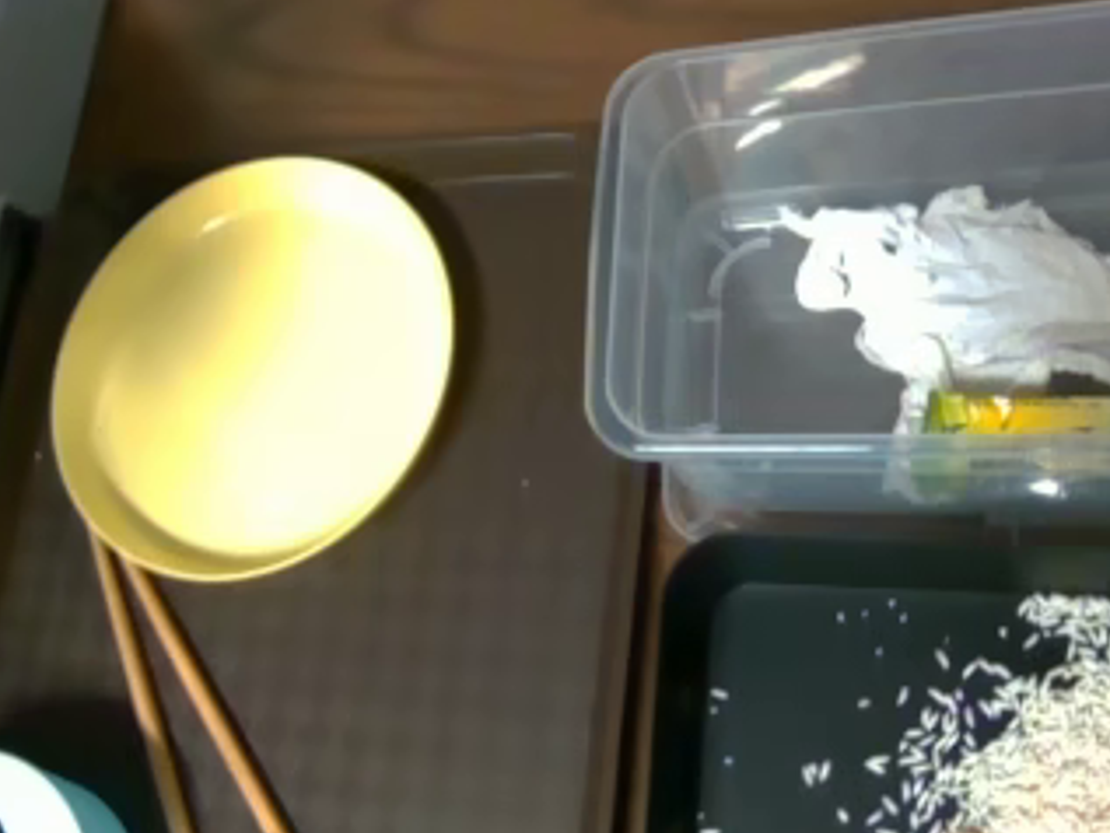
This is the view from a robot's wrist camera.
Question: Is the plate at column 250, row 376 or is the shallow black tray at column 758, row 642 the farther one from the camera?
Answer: The plate

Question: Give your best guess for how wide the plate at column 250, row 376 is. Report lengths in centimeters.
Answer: 19 centimeters

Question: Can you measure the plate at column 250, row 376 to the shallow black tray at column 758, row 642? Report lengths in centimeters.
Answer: 24 centimeters

